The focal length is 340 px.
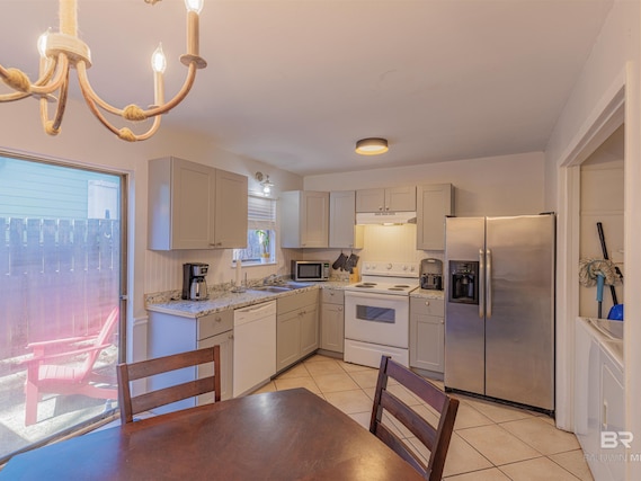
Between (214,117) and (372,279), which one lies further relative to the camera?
(372,279)

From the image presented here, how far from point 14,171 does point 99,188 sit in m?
0.55

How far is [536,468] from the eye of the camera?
85.4 inches

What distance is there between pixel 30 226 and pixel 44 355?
2.96 ft

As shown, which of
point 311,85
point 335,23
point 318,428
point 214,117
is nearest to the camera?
point 318,428

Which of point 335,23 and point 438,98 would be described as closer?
point 335,23

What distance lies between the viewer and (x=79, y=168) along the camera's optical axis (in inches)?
97.8

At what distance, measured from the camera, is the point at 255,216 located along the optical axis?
13.8ft

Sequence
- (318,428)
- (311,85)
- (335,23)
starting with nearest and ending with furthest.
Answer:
(318,428) → (335,23) → (311,85)

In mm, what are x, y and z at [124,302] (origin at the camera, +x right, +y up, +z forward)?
(-1650, -521, 2796)

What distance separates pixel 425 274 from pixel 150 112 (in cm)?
368

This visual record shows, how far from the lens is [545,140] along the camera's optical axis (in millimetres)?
3275

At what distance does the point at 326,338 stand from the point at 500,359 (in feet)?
6.27

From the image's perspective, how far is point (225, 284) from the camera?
3.65m

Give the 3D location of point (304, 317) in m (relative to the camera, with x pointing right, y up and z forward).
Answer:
(-0.19, -0.89, 3.92)

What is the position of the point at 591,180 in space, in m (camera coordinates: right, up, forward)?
(1.98, 0.44, 2.48)

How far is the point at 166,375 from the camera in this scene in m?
2.67

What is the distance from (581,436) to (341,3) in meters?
3.05

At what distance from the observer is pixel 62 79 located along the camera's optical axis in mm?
830

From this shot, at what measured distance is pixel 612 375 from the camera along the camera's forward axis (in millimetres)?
1739

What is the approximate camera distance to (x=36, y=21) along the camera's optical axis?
1.50 meters

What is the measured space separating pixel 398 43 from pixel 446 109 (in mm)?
1022
